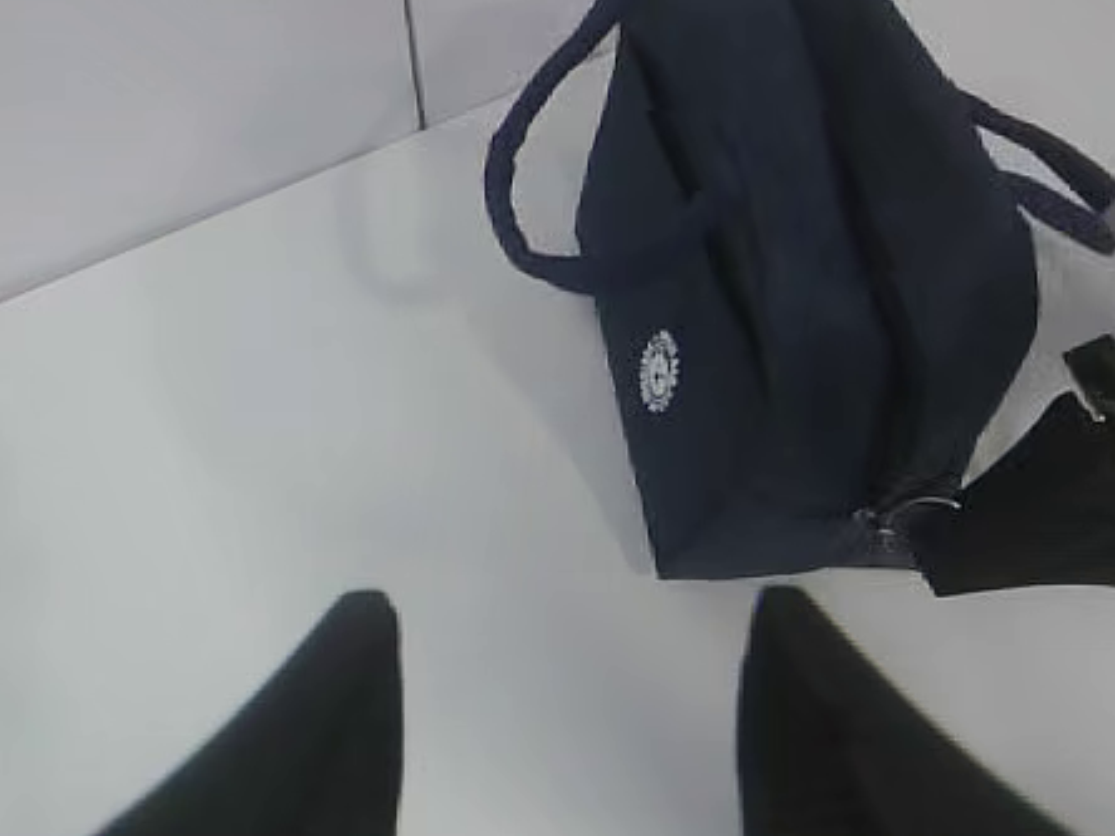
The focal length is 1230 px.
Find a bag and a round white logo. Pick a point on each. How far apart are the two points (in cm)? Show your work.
Bag: pixel (807, 272), depth ~ 39.3 cm
Round white logo: pixel (661, 360), depth ~ 47.3 cm
Gap across the image ~ 4.8 cm
Depth gap = 47.3 - 39.3 = 8.0 cm
Total distance = sqrt(gap across the image**2 + depth gap**2) = sqrt(4.8**2 + 8.0**2) = 9.3 cm
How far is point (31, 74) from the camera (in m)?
0.513
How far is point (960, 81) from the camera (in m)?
0.685
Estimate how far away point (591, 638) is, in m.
0.505
